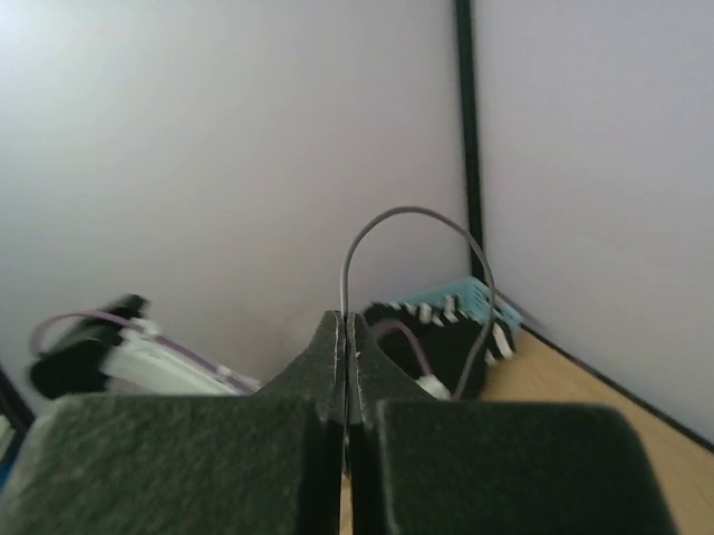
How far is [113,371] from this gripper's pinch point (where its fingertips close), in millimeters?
400

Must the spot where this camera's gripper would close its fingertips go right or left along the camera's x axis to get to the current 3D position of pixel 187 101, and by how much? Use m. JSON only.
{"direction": "left", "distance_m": 0.294}

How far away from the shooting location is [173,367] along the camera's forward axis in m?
0.470

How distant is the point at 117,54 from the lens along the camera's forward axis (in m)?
0.665

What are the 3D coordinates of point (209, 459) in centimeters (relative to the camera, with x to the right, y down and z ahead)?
(-1.1, 1.3, 3.0)

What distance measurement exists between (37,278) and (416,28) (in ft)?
2.721

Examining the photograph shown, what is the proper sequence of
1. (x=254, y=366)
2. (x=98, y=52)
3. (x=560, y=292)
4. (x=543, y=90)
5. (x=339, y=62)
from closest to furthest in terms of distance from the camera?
(x=98, y=52) → (x=543, y=90) → (x=339, y=62) → (x=560, y=292) → (x=254, y=366)

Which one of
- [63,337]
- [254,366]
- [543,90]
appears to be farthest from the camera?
[254,366]

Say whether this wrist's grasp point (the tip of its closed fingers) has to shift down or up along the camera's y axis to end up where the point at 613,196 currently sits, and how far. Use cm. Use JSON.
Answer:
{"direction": "up", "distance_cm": 13.6}

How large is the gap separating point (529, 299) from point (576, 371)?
197 millimetres

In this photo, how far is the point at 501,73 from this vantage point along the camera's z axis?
2.734 feet

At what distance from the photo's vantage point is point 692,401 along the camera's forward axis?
2.300 ft

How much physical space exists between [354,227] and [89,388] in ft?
1.989

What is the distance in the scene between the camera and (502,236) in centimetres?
101.0

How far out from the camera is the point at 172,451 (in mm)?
30

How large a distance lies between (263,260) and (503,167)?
1.761ft

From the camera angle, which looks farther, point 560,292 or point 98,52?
point 560,292

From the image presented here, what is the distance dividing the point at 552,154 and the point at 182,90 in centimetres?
65.3

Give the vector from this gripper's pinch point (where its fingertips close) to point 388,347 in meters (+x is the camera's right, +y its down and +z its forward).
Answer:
(0.052, 0.131, 0.694)

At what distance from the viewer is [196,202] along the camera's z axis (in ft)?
2.608

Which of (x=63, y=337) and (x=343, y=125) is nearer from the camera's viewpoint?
(x=63, y=337)

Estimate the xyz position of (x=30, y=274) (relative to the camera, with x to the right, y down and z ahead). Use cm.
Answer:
(-56.8, 0.8, 72.7)

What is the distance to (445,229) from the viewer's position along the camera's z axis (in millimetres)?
1054

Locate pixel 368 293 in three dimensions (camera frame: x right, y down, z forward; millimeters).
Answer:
(9, 55, 1027)

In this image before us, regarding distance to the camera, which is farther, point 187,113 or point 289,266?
point 289,266

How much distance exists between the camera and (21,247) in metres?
0.708

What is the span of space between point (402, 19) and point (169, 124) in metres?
0.475
